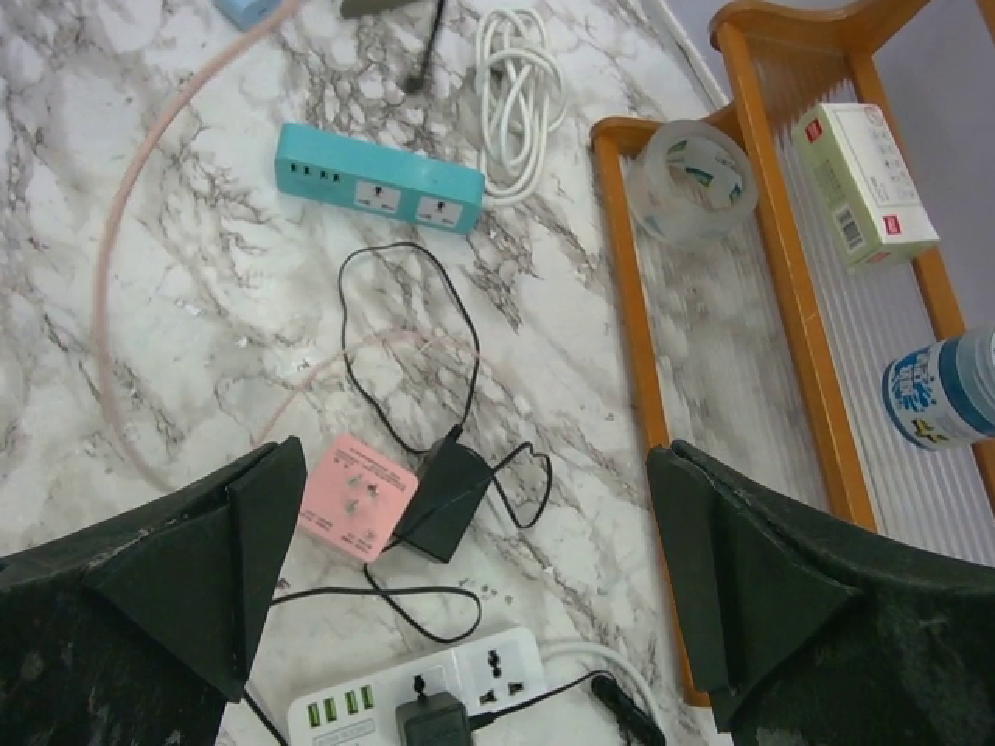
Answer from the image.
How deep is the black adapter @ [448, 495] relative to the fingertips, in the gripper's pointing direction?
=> 11.9 centimeters
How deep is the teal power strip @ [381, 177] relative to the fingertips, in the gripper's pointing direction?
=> 33.0 centimeters
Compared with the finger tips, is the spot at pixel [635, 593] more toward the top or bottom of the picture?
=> bottom
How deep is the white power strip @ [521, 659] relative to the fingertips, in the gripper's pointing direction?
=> 3.4 centimeters
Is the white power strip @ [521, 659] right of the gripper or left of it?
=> right
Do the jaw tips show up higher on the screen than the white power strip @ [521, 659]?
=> yes
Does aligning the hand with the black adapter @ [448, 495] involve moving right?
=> no
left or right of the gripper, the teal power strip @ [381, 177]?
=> left
